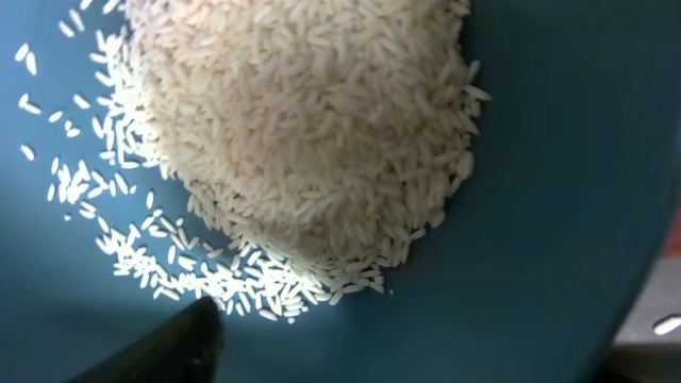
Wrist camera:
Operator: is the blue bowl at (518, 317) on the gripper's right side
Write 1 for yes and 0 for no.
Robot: 1
